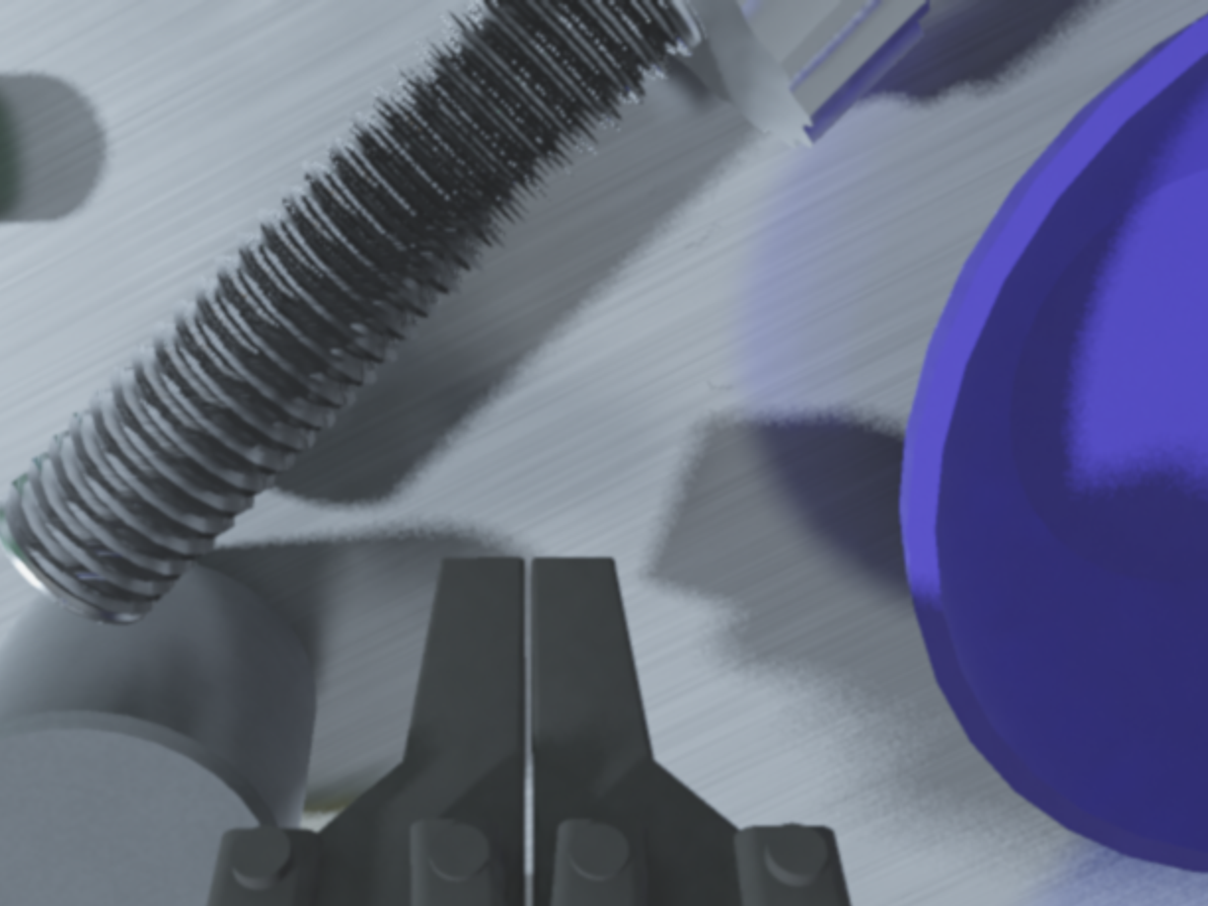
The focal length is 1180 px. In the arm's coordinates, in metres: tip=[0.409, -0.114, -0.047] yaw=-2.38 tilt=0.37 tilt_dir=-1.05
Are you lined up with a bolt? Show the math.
Bolt: at (387, 263)
Where the gripper would land: (505, 522)
Gap right in the picture ≈ -0.013 m
Gap up in the picture ≈ 0.039 m
Picture right, in the arm's axes = (cos(yaw), sin(yaw)) = (cos(-2.38), sin(-2.38)) = (-0.724, -0.690)
Picture up, in the arm's axes = (-sin(yaw), cos(yaw)) = (0.690, -0.724)
Move = gap right × picture right + gap up × picture up = -0.013 × (-0.724, -0.690) + 0.039 × (0.690, -0.724) = (0.036, -0.019) m
Goal = tip + move = (0.409, -0.114) + (0.036, -0.019) = (0.445, -0.133) m
Distance to move = √(0.036² + (-0.019)²) = 0.041 m
Lined up (within 0.02 m)? 0.041 ≥ 0.02, so no
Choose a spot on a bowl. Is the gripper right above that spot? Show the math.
Bowl: at (1169, 456)
Where the gripper would land: (505, 522)
Gap right in the picture ≈ 0.088 m
Gap up in the picture ≈ 0.007 m
Picture right, in the arm's axes = (cos(yaw), sin(yaw)) = (cos(-2.38), sin(-2.38)) = (-0.724, -0.690)
Picture up, in the arm's axes = (-sin(yaw), cos(yaw)) = (0.690, -0.724)
Move = gap right × picture right + gap up × picture up = 0.088 × (-0.724, -0.690) + 0.007 × (0.690, -0.724) = (-0.059, -0.066) m
Goal = tip + move = (0.409, -0.114) + (-0.059, -0.066) = (0.350, -0.180) m
Distance to move = √((-0.059)² + (-0.066)²) = 0.089 m
Lined up (within 0.02 m)? 0.089 ≥ 0.02, so no
